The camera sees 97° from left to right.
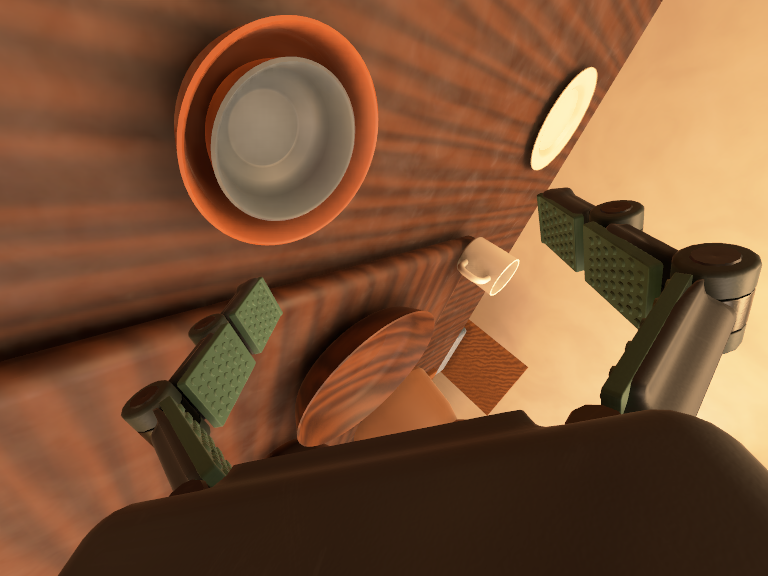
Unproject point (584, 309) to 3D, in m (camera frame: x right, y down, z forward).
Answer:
(1.246, 0.134, 2.095)

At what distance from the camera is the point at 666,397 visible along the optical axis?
64 mm

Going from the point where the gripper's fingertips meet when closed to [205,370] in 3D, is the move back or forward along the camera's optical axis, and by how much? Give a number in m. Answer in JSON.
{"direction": "back", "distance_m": 0.047}

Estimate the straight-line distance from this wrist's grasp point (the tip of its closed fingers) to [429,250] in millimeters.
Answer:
365

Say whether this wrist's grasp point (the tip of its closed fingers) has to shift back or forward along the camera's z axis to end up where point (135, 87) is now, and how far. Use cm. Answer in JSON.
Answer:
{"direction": "forward", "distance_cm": 2.8}

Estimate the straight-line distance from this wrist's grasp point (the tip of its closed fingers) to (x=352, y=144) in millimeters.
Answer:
140

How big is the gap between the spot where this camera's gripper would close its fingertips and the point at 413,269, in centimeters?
32.8

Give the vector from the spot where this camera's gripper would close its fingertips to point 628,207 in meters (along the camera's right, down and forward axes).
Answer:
(0.076, -0.013, -0.056)

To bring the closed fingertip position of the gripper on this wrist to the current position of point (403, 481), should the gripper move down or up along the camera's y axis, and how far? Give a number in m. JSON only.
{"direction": "down", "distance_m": 0.039}

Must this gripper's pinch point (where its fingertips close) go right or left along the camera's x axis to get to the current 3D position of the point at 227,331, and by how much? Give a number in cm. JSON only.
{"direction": "left", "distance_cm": 7.1}

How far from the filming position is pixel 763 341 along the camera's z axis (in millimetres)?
1593

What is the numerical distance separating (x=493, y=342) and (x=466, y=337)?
181mm

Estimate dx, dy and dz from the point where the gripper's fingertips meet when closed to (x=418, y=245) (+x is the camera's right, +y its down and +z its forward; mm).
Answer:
(51, -56, 388)

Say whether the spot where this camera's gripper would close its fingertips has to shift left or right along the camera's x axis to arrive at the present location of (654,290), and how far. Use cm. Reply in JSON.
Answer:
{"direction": "right", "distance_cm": 6.7}

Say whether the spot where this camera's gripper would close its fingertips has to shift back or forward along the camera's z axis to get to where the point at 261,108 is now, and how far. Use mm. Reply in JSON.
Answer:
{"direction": "forward", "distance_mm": 70}

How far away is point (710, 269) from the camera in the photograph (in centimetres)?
7.9

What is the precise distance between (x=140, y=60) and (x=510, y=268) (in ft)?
1.813

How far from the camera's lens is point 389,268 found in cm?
45.6

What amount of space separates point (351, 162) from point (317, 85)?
0.067 meters

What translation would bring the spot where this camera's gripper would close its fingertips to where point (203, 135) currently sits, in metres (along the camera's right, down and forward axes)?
(-0.128, -0.089, 0.058)
